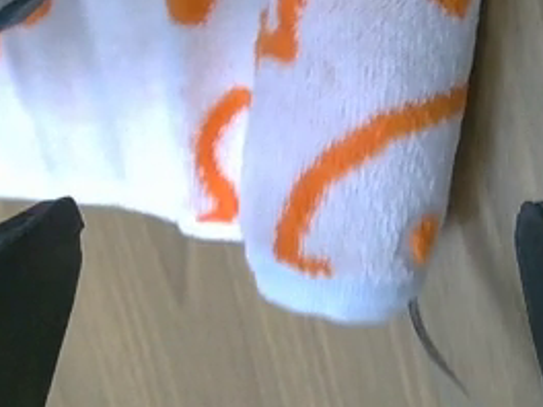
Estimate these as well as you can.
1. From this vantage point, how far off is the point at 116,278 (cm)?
30 centimetres
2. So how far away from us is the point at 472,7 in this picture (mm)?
176 millimetres
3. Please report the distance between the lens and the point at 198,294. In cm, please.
28 centimetres
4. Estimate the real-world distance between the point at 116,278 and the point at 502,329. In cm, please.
14 centimetres
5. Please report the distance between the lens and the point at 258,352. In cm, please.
27 centimetres
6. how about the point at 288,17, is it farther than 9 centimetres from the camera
yep
